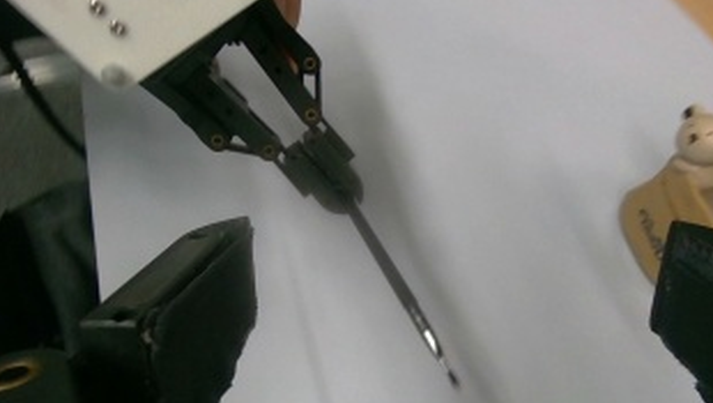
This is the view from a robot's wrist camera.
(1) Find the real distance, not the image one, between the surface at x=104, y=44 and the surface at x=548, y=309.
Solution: It comes to 256 millimeters.
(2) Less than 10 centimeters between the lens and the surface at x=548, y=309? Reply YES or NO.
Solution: NO
